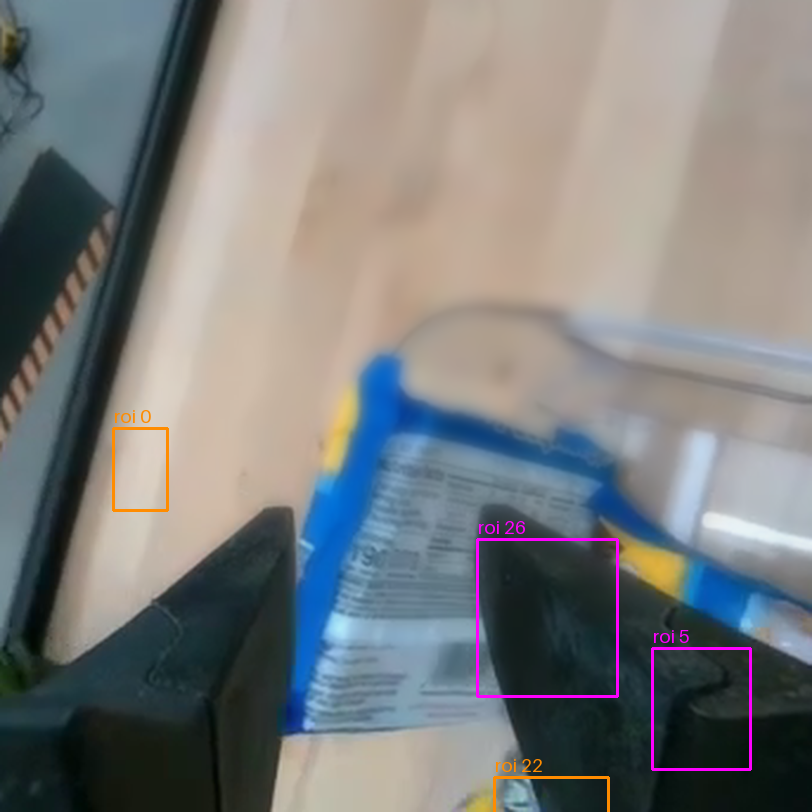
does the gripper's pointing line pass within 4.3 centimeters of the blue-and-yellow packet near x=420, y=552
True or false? False.
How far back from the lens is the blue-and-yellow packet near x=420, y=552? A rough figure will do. 22 centimeters.
